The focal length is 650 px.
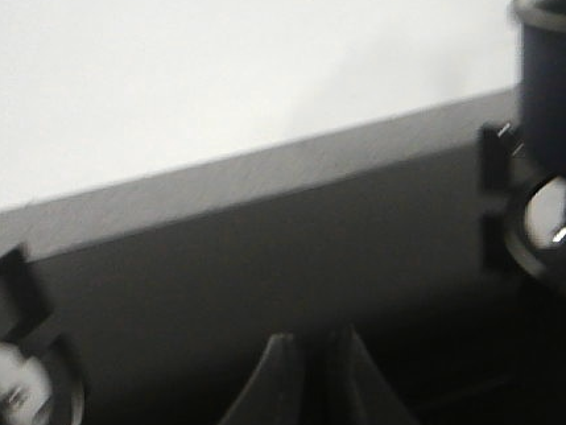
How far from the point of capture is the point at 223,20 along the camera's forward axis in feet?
1.752

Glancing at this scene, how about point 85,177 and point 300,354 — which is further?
point 85,177

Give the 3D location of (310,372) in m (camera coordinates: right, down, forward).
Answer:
(0.005, 0.028, 0.115)

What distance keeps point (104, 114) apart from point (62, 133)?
3.8 centimetres

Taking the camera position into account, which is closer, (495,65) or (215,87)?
(215,87)

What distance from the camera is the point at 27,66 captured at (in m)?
0.517

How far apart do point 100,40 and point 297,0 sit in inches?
6.41

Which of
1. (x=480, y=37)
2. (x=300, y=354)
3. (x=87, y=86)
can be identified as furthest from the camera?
(x=480, y=37)

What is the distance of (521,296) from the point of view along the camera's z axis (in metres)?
0.351

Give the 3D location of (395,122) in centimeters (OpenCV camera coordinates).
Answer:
(10.2, -8.2, 58.0)

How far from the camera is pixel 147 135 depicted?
565 mm

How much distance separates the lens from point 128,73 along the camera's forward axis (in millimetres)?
537

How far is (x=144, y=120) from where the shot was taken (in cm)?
55.9

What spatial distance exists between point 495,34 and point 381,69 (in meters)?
0.114

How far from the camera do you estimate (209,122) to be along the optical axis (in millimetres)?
572

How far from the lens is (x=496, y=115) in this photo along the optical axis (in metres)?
0.564

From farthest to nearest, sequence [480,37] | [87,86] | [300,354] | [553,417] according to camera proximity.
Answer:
[480,37]
[87,86]
[553,417]
[300,354]

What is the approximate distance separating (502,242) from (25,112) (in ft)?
1.255

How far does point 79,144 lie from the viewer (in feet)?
1.826

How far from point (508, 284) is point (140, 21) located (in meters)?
0.347

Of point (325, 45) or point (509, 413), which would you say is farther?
point (325, 45)

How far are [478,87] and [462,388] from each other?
385mm

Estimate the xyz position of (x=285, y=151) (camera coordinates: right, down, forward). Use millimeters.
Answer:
(2, -53, 557)
